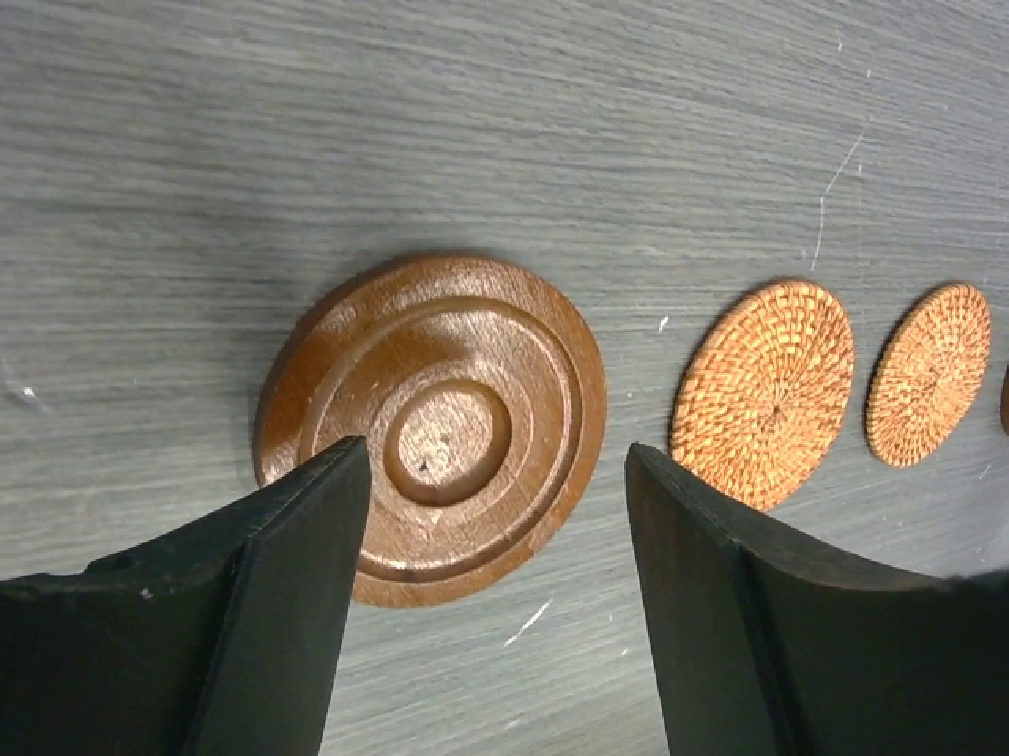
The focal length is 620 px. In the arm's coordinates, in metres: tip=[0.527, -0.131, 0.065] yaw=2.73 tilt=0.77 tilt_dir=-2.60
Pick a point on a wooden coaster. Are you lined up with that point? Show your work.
Wooden coaster: pixel (453, 361)
Going straight down, the gripper lands at: (436, 409)
Offset right in the picture ~ 0.004 m
Offset up in the picture ~ 0.015 m
Picture right, in the arm's axes = (cos(yaw), sin(yaw)) = (cos(2.73), sin(2.73)) = (-0.916, 0.400)
Picture up, in the arm's axes = (-sin(yaw), cos(yaw)) = (-0.400, -0.916)
Move = offset right * picture right + offset up * picture up = 0.004 * (-0.916, 0.400) + 0.015 * (-0.400, -0.916) = (-0.010, -0.012) m
New position = tip + move = (0.527, -0.131) + (-0.010, -0.012) = (0.517, -0.143) m
Length of the move = sqrt((-0.010)**2 + (-0.012)**2) = 0.016 m
Lined up (within 0.02 m)? 0.016 < 0.02, so yes
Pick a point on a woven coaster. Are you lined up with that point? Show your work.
Woven coaster: pixel (930, 374)
Going straight down, the gripper lands at: (436, 409)
Offset right in the picture ~ 0.270 m
Offset up in the picture ~ -0.022 m, ignoring height (the point only appears above the landing spot because of the viewpoint)
Picture right, in the arm's axes = (cos(yaw), sin(yaw)) = (cos(2.73), sin(2.73)) = (-0.916, 0.400)
Picture up, in the arm's axes = (-sin(yaw), cos(yaw)) = (-0.400, -0.916)
Move = offset right * picture right + offset up * picture up = 0.270 * (-0.916, 0.400) + (-0.022) * (-0.400, -0.916) = (-0.239, 0.128) m
New position = tip + move = (0.527, -0.131) + (-0.239, 0.128) = (0.288, -0.003) m
Length of the move = sqrt((-0.239)**2 + 0.128**2) = 0.271 m
Lined up (within 0.02 m)? 0.271 >= 0.02, so no
